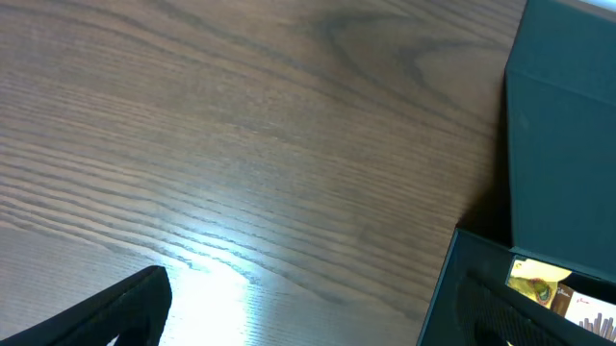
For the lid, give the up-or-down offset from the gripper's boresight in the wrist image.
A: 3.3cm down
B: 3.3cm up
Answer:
B
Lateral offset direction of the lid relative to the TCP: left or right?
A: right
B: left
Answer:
A
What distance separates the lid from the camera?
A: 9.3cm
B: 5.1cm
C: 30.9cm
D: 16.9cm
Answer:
C
